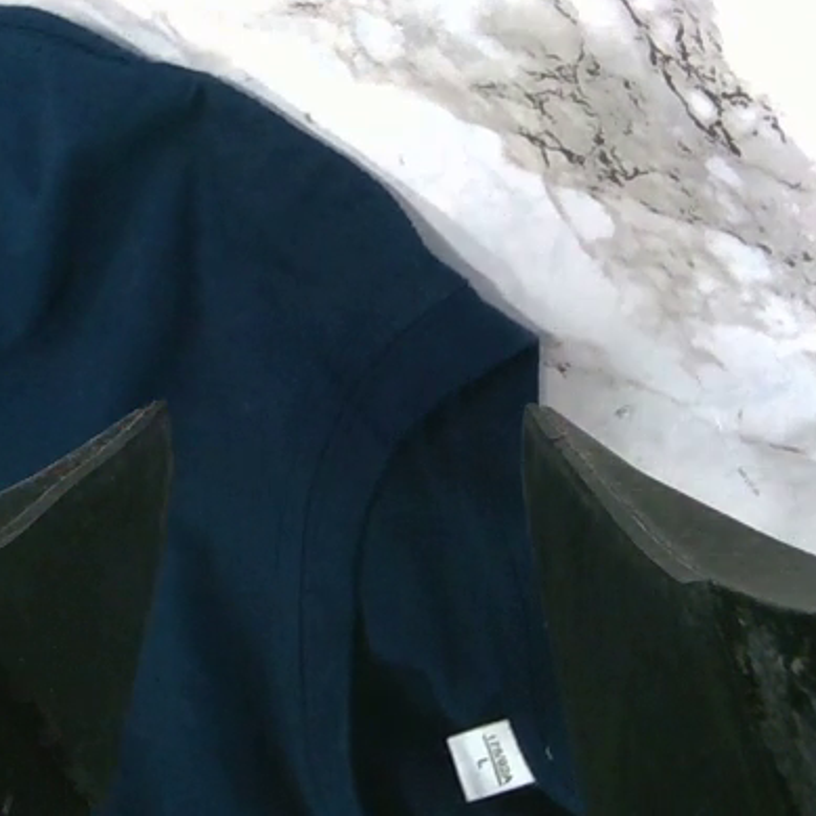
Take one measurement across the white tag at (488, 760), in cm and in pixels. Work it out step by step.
Physical size: about 1.6 cm
Edge pixels: (455, 772), (521, 750)
Apparent size = sqrt((521 - 455)^2 + (772 - 750)^2) = 70 px
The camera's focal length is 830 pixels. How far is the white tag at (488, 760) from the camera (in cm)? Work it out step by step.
Depth = focal length * physical size / apparent size = 830 * 1.6 / 70 = 19.0 cm
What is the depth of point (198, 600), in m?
0.205
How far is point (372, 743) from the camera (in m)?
0.193
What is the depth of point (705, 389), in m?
0.166
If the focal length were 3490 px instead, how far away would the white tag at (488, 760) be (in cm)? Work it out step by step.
Depth = focal length * physical size / apparent size = 3490 * 1.6 / 70 = 79.8 cm
